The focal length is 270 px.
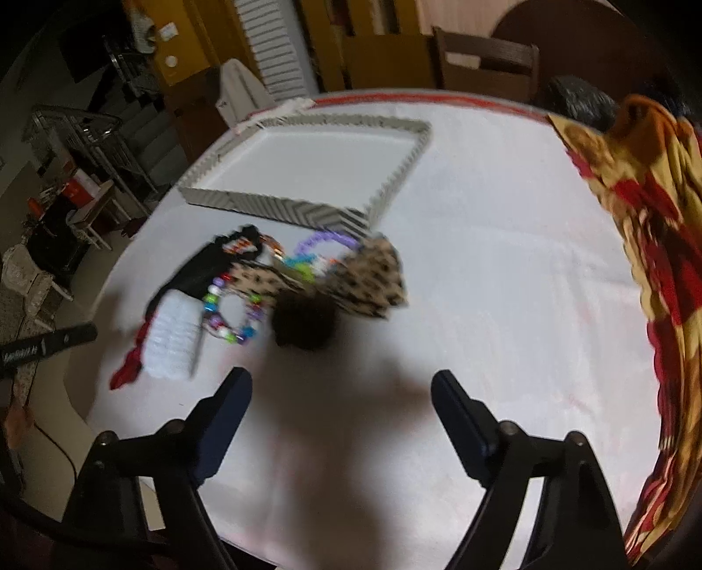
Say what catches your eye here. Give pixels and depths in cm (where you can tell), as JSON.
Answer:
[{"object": "cloth", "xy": [650, 219]}, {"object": "tray", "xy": [281, 206], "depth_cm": 26.1}, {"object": "dark fuzzy ball", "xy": [303, 325], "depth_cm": 19.0}, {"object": "bow", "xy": [127, 368], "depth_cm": 21.0}, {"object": "clear ribbed case", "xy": [176, 338]}]

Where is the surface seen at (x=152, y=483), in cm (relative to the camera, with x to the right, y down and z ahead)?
(-17.8, 17.6, 16.4)

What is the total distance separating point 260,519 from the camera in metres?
0.15

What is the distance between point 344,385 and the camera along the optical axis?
19.1 centimetres

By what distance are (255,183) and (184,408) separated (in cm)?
30.9

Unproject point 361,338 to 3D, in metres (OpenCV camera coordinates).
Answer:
(0.017, 0.030, 0.207)

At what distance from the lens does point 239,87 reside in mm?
771

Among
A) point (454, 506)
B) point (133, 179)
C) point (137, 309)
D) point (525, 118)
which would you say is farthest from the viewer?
point (133, 179)

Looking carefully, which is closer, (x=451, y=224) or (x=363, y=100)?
(x=451, y=224)

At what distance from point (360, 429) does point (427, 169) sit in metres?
0.30

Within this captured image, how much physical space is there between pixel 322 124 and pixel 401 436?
0.44 m

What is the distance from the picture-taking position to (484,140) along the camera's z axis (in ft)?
1.06

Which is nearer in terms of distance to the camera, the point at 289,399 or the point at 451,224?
the point at 289,399

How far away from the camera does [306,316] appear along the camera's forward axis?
0.19 metres

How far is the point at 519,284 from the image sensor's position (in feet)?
0.66

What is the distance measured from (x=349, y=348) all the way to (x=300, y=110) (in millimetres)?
551

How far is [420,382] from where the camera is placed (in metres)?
0.18

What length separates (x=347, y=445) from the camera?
0.552 ft
